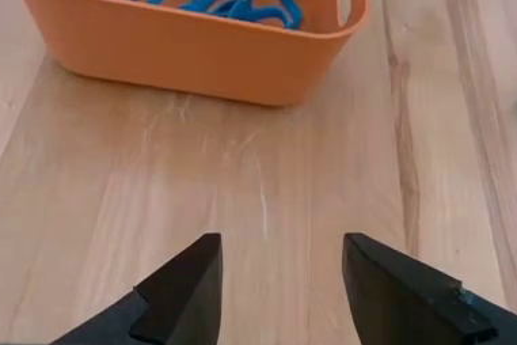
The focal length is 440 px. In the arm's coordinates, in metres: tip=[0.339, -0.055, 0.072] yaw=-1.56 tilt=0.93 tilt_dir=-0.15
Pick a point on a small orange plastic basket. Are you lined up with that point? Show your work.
Small orange plastic basket: pixel (137, 42)
Going straight down, the gripper lands at: (229, 332)
Gap right in the image ≈ -0.049 m
Gap up in the image ≈ 0.106 m
Image right, in the arm's axes = (cos(yaw), sin(yaw)) = (cos(-1.56), sin(-1.56)) = (0.011, -1.000)
Image up, in the arm's axes = (-sin(yaw), cos(yaw)) = (1.000, 0.011)
Move = gap right × image right + gap up × image up = -0.049 × (0.011, -1.000) + 0.106 × (1.000, 0.011) = (0.105, 0.050) m
New position = tip + move = (0.339, -0.055) + (0.105, 0.050) = (0.444, -0.005) m
Distance to move = √(0.105² + 0.050²) = 0.116 m
Lined up (within 0.02 m)? 0.116 ≥ 0.02, so no
